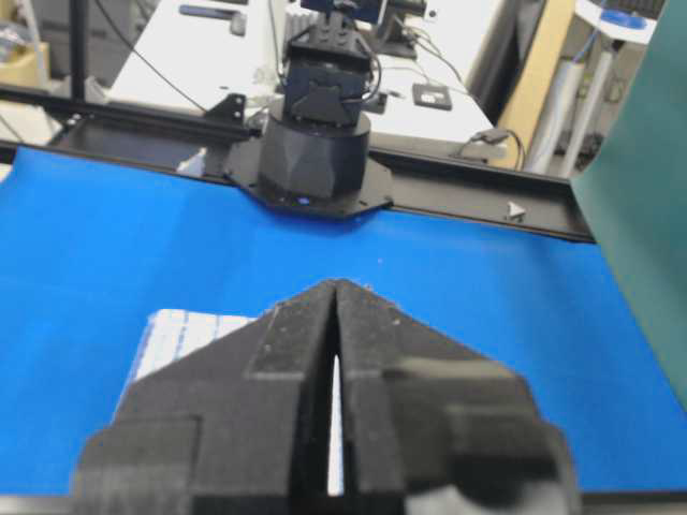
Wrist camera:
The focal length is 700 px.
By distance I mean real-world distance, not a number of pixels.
Q: how far away is point <622, 355> from point <77, 134>
A rough figure will do. Use a full sentence.
A: A straight line from point <77, 134> to point <622, 355> would be 700 mm long.
Q: If I'm looking through this camera, how far away is point <34, 148>? A rough figure will do. Use a full sentence.
A: Relative to the camera, point <34, 148> sits at a depth of 824 mm.
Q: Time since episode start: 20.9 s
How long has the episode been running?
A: It has been running for 20.9 s.
Q: Of the two, the black frame rail seen at <472, 188> and point <413, 297>, which one is farther back? Use a full sentence.
A: Seen from the camera, of the black frame rail seen at <472, 188> and point <413, 297> the further one is the black frame rail seen at <472, 188>.
Q: How far apart, point to point, are the black frame rail seen at <472, 188> and point <276, 279>? A rough figure will do. Use a full sentence.
A: From the black frame rail seen at <472, 188> to point <276, 279> it is 389 mm.
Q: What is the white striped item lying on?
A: The blue surface
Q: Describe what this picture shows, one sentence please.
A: A wrist-camera view of dark gripper fingers over a blue work surface with a white striped item on it, a black robot base mounted on a rail behind, and a green sheet-like thing at the right edge.
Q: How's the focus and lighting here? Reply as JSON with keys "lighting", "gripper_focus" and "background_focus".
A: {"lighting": "bright", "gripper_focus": "blurry", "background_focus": "fairly sharp"}
